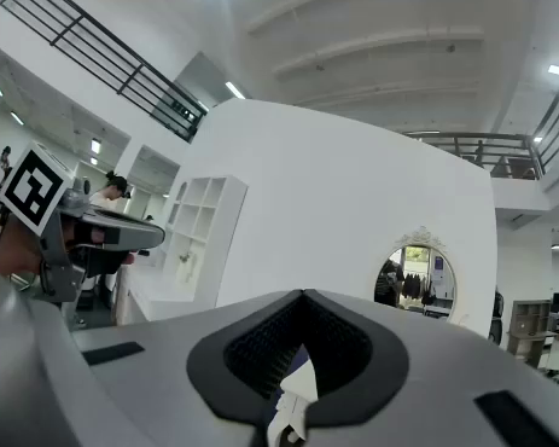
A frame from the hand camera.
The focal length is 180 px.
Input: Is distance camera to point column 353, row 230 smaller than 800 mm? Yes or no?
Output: No
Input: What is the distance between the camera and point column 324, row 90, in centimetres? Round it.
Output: Roughly 403 cm
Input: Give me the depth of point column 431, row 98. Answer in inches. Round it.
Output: Roughly 115 in
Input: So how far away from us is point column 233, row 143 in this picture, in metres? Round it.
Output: Roughly 2.15 m
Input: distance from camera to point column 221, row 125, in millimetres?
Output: Roughly 2520 mm
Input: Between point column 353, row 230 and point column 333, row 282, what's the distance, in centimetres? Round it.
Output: Roughly 35 cm
